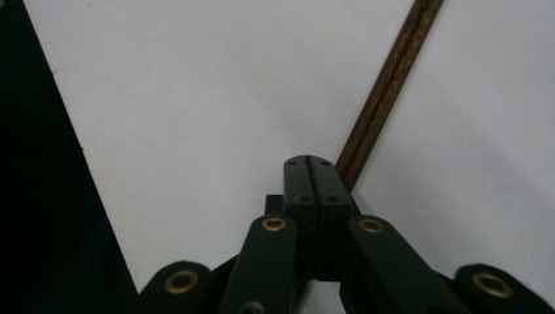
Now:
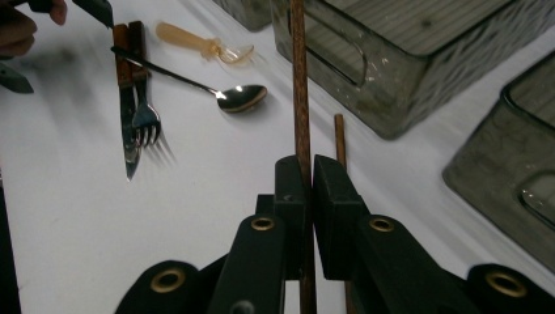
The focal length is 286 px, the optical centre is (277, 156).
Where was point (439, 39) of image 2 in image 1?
out of view
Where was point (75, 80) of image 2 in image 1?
out of view
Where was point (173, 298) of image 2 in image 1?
on the gripper
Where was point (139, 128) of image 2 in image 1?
out of view
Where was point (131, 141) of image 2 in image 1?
out of view
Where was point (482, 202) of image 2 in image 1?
out of view
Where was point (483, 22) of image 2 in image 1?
out of view
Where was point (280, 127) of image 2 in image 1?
out of view
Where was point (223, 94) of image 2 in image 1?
out of view
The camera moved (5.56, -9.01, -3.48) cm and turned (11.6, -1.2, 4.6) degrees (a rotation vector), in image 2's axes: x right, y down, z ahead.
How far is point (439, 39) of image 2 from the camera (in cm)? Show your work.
Same point in image 1: out of view, so can't triangulate
Depth by eye ≈ 25.6 cm
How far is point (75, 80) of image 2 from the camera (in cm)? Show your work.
Same point in image 1: out of view, so can't triangulate
Depth by eye ≈ 29.8 cm
